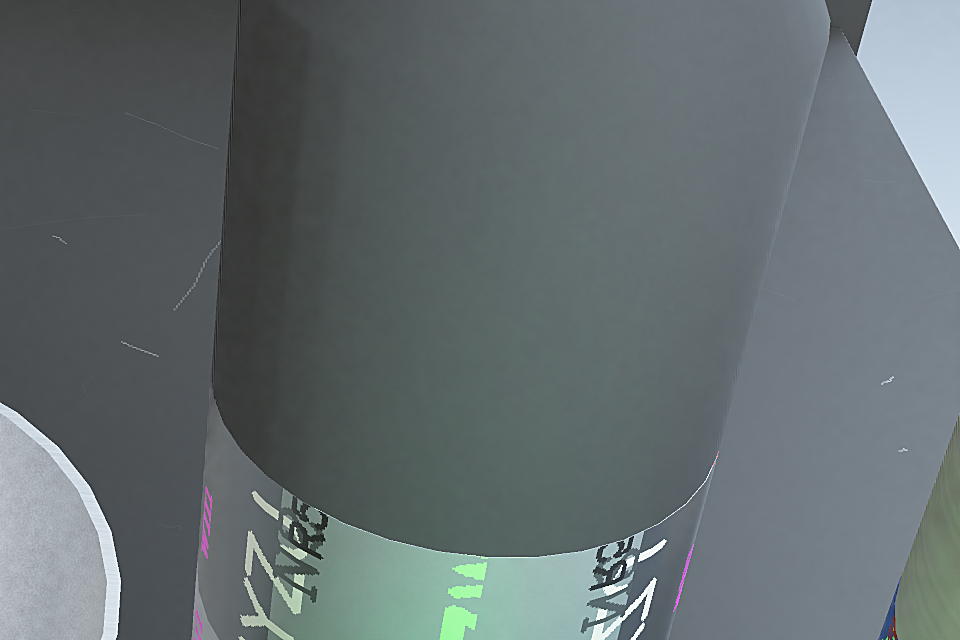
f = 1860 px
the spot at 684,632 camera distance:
50.5 cm.
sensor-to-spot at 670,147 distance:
24.8 cm.
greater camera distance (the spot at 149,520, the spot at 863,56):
The spot at 863,56.
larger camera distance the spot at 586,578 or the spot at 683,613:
The spot at 683,613.
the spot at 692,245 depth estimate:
26.1 cm.
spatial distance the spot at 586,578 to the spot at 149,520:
24.5 cm.
